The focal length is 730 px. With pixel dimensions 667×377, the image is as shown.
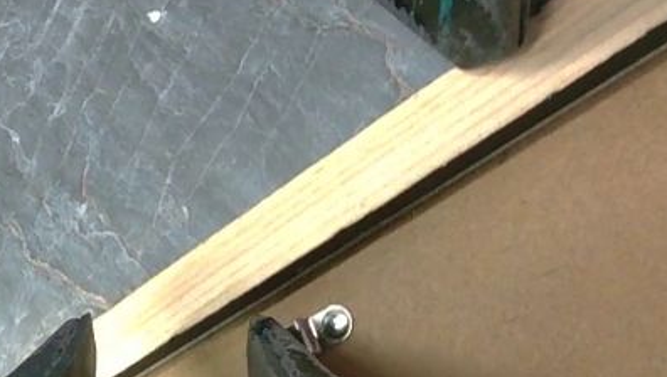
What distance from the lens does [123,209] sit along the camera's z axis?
195 mm

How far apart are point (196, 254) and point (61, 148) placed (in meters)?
0.082

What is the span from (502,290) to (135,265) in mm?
98

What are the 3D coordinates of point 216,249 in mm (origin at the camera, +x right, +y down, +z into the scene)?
(-25, 13, 153)

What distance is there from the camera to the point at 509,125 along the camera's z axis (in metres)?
0.132

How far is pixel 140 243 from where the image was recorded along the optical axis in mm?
189

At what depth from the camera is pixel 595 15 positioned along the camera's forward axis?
12.7 centimetres

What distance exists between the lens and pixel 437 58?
6.33 inches

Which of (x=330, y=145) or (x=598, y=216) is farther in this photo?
(x=330, y=145)

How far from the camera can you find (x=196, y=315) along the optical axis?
0.499 feet

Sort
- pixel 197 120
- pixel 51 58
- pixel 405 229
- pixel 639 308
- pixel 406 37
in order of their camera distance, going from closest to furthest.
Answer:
pixel 639 308, pixel 405 229, pixel 406 37, pixel 197 120, pixel 51 58

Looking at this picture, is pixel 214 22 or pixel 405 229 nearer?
pixel 405 229

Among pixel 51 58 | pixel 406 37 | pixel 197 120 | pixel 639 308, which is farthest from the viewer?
pixel 51 58

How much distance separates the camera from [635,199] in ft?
0.418

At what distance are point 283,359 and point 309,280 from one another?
3.7 centimetres

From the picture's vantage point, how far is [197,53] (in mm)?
192

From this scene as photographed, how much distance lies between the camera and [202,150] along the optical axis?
18.5 cm

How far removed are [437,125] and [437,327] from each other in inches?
1.43

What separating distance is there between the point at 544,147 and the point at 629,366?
0.126 feet

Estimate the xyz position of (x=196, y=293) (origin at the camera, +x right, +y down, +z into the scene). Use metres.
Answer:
(-0.029, 0.022, 0.153)

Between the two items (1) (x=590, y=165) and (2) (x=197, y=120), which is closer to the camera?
(1) (x=590, y=165)

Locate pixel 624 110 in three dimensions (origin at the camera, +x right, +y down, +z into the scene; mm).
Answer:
(46, -12, 131)

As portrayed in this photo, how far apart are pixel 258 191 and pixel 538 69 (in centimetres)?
7.0
